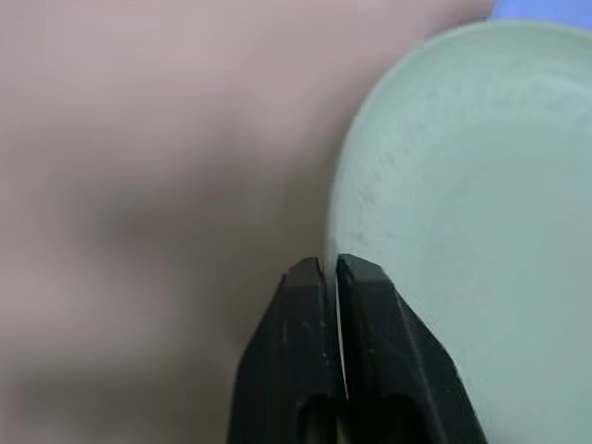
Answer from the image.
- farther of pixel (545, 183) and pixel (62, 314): pixel (545, 183)
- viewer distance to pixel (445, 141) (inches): 5.8
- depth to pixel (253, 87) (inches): 5.9
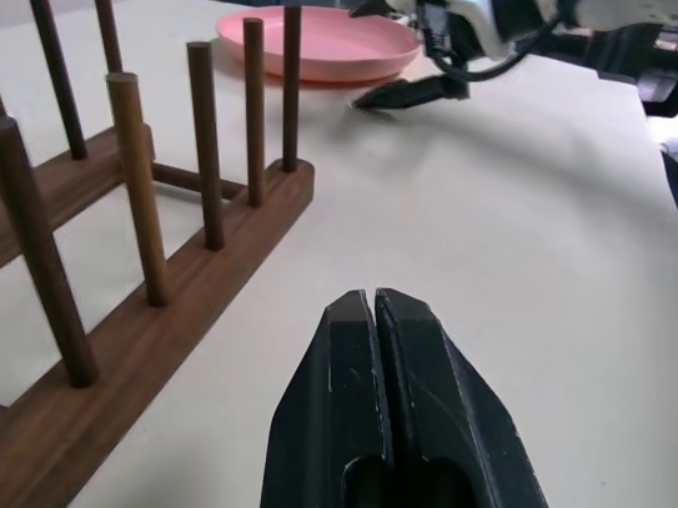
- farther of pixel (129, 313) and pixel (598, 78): pixel (598, 78)
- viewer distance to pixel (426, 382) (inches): 2.7
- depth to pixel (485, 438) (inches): 2.5
